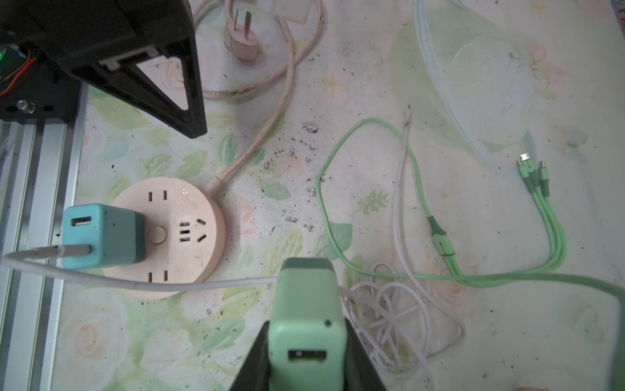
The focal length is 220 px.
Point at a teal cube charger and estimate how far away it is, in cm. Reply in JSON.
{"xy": [101, 237], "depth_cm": 14.7}
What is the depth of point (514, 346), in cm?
22.5
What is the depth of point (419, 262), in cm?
23.3
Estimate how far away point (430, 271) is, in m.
0.232
